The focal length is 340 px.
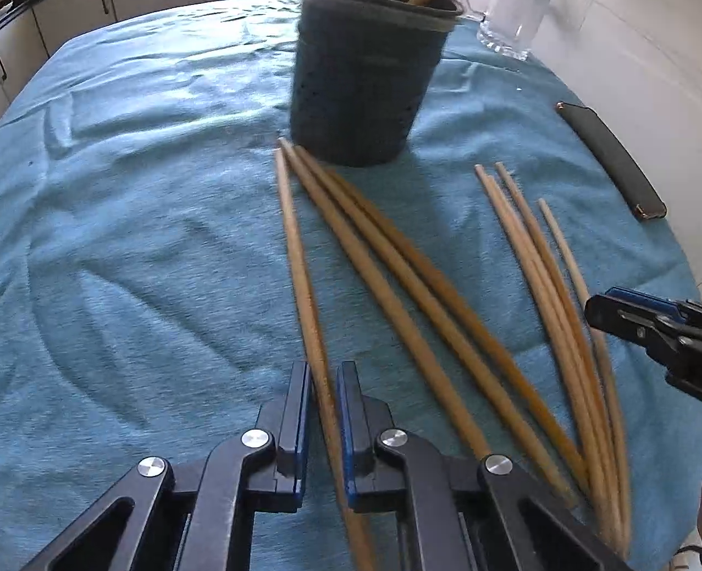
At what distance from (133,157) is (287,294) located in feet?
0.445

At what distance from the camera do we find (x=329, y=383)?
0.414 ft

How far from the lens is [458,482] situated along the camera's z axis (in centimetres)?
6.4

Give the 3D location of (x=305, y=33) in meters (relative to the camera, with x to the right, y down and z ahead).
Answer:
(-0.019, -0.117, 0.124)

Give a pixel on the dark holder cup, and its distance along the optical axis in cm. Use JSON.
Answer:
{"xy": [360, 83], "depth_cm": 13.6}

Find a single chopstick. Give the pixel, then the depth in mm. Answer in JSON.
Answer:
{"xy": [297, 248], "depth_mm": 153}

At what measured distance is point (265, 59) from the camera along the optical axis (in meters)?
0.236

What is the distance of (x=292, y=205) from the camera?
0.165 meters

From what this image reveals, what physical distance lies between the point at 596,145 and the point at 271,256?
1.134 feet

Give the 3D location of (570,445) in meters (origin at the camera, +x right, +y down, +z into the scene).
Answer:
(0.109, 0.077, 0.126)

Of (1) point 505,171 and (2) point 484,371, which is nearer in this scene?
(2) point 484,371

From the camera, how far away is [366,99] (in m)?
0.144

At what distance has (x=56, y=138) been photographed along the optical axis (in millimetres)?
167

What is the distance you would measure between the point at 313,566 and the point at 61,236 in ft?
0.662

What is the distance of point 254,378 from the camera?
125mm

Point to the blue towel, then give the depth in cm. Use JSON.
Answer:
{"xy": [108, 248], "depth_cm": 13.7}

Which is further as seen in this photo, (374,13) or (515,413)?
(515,413)

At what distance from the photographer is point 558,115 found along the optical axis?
285 millimetres
